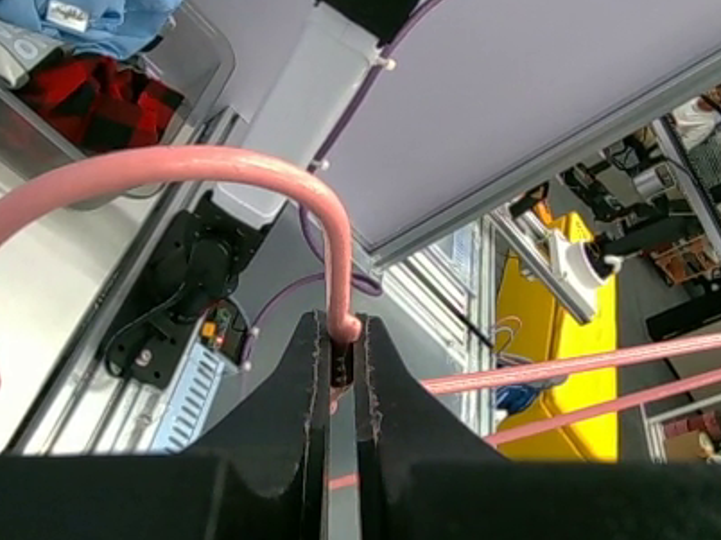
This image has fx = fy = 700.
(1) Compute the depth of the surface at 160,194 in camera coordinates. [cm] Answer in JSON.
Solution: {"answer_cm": 73.3}
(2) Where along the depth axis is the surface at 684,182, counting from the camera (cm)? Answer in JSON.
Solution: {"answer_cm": 96.3}
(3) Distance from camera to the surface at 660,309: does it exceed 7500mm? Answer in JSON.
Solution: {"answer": false}
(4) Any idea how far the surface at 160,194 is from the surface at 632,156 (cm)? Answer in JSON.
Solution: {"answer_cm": 70.3}
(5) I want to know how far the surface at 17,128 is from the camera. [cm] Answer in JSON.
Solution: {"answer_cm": 54.1}
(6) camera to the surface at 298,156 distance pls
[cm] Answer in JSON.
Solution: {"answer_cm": 51.3}
